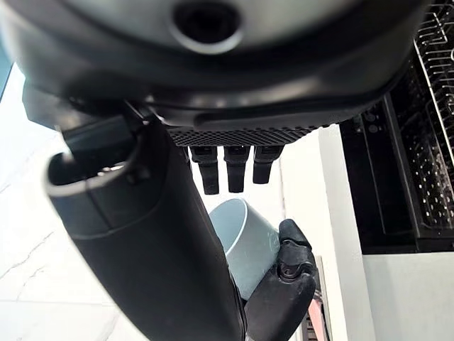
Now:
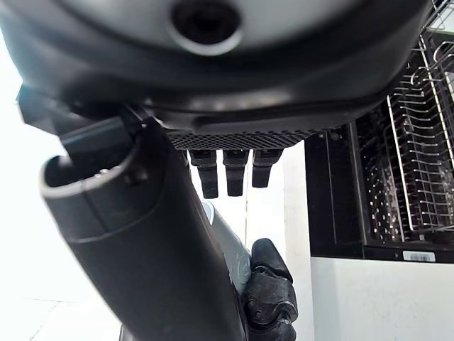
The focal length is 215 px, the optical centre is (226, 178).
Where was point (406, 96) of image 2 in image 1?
[449, 73]
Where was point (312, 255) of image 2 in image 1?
[363, 253]
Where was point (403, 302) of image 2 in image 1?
out of view
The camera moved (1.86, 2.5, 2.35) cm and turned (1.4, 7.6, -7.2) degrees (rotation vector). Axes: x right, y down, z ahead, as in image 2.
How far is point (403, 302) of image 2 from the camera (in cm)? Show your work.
Match in image 1: out of view, so can't triangulate
Depth by eye ≈ 34.5 cm
